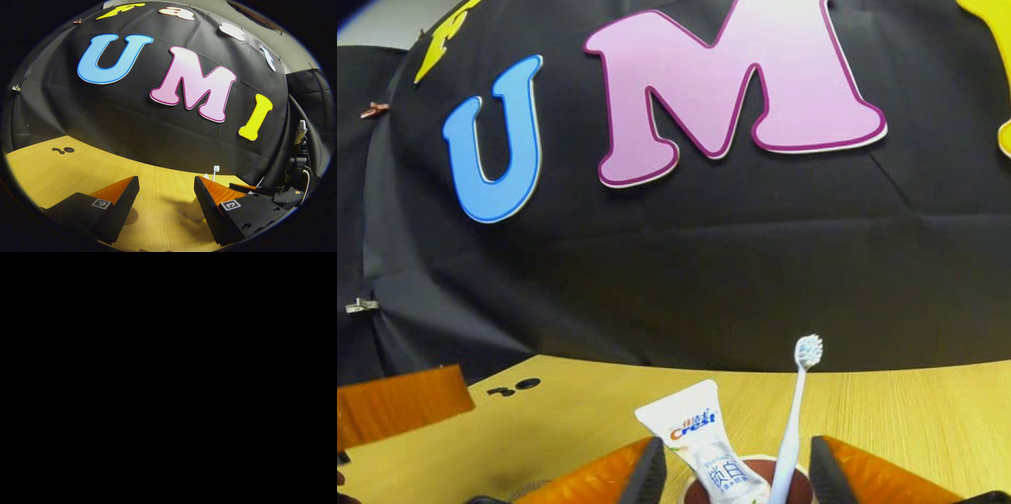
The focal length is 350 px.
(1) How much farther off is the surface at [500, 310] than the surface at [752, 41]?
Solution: 36.0 centimetres
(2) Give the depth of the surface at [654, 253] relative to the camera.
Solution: 46.6 centimetres
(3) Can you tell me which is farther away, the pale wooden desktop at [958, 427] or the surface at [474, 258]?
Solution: The surface at [474, 258]
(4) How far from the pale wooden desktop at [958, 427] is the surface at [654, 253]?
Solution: 42.4 centimetres
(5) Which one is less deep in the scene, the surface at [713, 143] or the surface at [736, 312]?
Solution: The surface at [713, 143]
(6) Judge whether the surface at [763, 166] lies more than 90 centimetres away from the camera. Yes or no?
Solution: No
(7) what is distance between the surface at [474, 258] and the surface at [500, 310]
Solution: 14.0 centimetres
